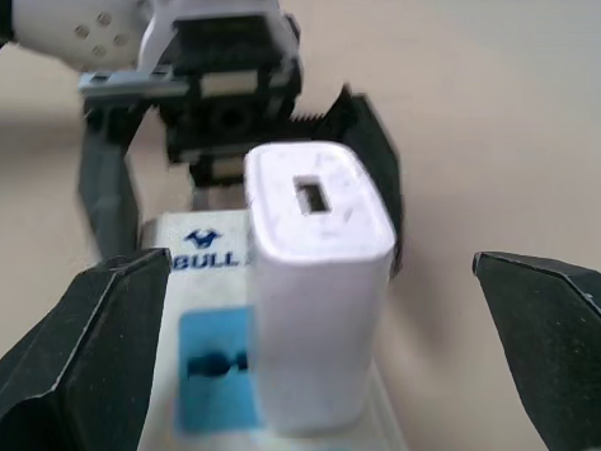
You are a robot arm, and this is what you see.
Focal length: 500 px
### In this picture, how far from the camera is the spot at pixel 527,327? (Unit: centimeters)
The camera sees the spot at pixel 527,327 at a depth of 9 centimeters.

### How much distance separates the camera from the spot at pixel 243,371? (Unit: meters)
Along the camera's viewing axis, the spot at pixel 243,371 is 0.13 meters out.

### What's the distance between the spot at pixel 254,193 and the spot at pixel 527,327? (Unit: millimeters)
The spot at pixel 527,327 lies at a distance from the spot at pixel 254,193 of about 57 millimeters.

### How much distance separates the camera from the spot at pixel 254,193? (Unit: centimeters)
In this image, the depth of the spot at pixel 254,193 is roughly 11 centimeters.

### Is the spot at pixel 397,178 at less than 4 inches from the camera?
No.

